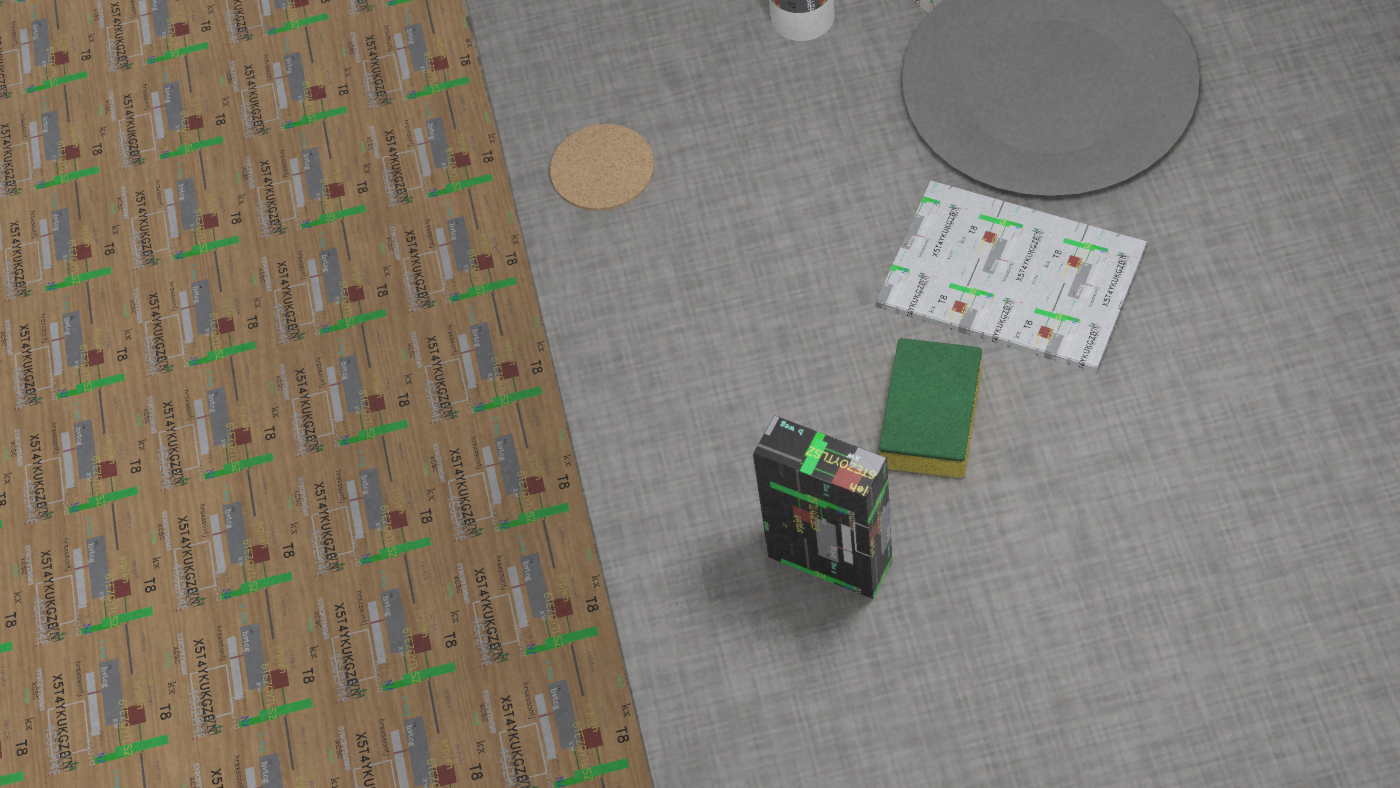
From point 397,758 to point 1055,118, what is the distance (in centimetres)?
109.4

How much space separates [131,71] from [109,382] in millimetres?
505

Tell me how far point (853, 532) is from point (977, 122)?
49.2 cm

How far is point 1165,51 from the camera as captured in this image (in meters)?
2.146

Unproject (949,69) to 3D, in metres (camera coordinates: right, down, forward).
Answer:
(0.228, -0.297, 2.163)

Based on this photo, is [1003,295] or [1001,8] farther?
[1001,8]

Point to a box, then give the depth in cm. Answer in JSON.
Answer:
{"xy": [824, 506], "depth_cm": 180.3}

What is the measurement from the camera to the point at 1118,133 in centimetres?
211.2

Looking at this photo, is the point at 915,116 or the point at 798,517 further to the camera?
the point at 915,116

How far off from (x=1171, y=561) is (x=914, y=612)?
8.28 inches

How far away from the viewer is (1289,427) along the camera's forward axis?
194.9 cm

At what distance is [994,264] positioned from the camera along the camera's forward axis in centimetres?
204.7

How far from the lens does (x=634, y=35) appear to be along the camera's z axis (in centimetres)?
223.0

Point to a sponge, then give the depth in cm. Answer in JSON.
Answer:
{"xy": [931, 407], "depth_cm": 195.1}

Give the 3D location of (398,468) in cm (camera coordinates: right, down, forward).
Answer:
(-36.8, 9.1, 289.0)

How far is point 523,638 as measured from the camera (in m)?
2.755

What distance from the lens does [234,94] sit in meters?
3.220

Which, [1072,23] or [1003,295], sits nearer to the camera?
[1003,295]

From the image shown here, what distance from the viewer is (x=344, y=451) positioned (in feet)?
9.546
